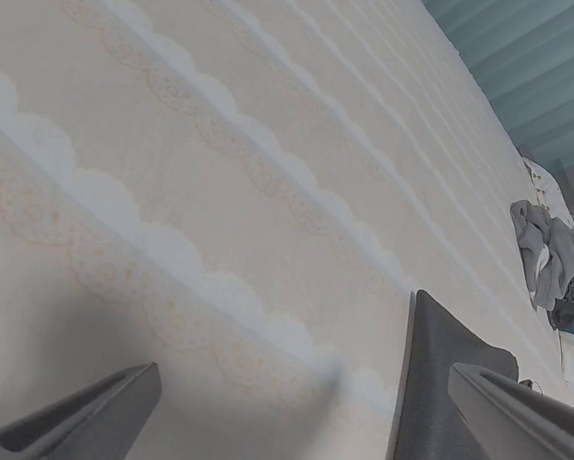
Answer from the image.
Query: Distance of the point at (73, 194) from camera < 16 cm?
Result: Yes
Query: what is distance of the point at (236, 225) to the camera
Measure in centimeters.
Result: 13.2 cm
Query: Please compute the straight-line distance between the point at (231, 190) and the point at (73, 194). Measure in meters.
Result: 0.063 m
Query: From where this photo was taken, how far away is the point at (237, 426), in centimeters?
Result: 10.3 cm
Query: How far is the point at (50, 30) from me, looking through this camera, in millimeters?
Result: 98 mm
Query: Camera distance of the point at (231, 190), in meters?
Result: 0.135 m
